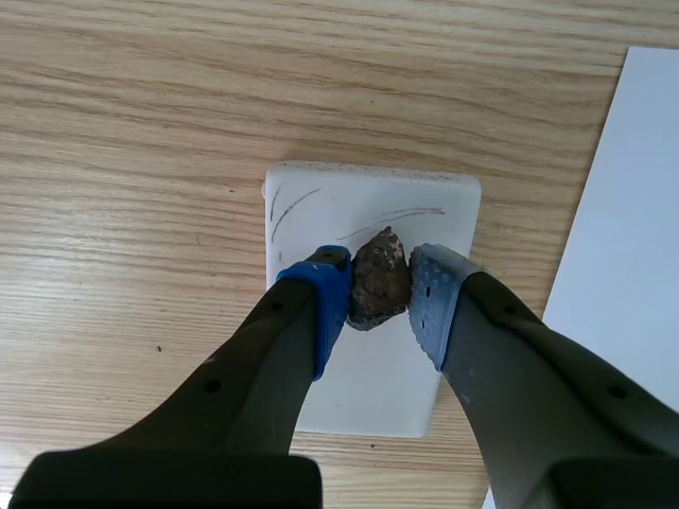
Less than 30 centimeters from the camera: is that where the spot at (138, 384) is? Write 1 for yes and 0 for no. 1
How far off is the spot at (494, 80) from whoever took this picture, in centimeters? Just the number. 11
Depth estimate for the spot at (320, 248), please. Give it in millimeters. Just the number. 121
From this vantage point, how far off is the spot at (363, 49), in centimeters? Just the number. 11
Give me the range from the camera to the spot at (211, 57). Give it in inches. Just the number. 4
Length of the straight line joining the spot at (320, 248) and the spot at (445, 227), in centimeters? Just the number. 4
